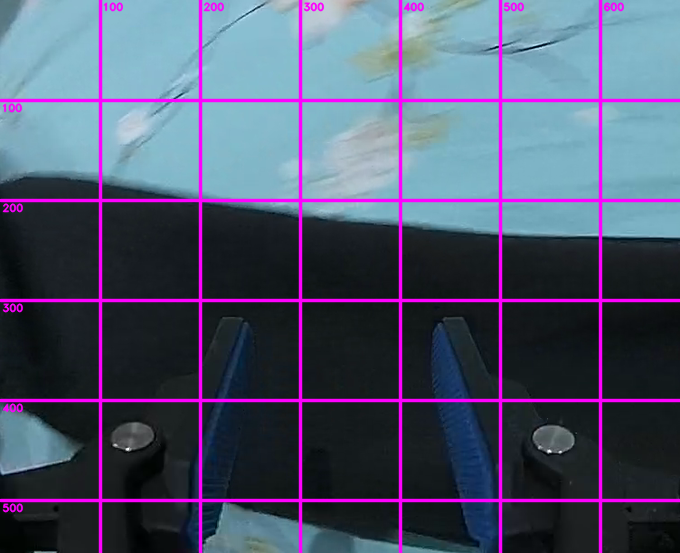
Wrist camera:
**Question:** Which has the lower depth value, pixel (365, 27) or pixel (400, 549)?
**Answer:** pixel (400, 549)

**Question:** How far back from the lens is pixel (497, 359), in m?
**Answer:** 0.19m

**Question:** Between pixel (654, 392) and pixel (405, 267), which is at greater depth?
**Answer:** pixel (405, 267)

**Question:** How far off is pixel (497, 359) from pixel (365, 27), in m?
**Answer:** 0.20m

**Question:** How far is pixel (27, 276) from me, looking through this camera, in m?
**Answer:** 0.30m

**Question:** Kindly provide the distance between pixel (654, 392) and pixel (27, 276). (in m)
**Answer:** 0.32m

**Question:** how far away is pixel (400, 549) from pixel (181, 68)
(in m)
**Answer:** 0.31m

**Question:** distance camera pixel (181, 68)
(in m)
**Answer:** 0.34m

